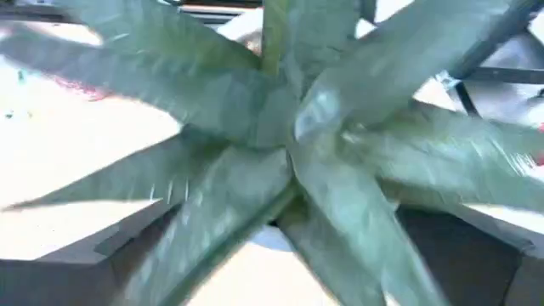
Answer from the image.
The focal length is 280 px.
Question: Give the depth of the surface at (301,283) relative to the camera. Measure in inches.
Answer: 11.0 inches

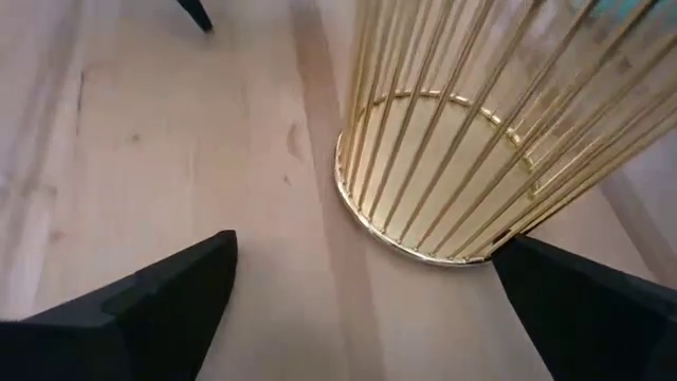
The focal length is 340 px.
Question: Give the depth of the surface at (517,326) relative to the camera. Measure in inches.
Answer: 4.6 inches

